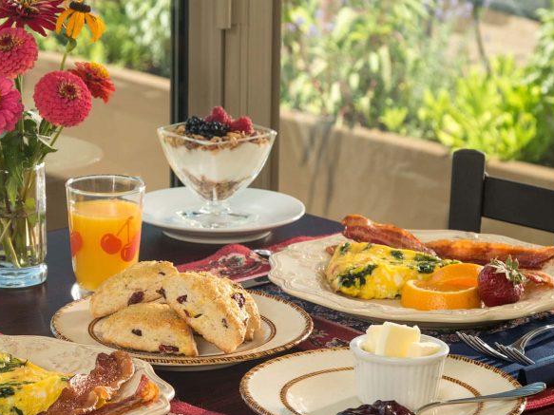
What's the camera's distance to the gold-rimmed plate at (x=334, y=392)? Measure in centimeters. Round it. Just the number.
144
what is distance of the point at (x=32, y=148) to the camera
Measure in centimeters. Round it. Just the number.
174
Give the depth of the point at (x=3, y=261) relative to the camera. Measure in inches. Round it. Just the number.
69
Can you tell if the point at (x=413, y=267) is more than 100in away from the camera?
No
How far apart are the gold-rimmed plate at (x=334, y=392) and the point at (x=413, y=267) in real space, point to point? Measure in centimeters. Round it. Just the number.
26
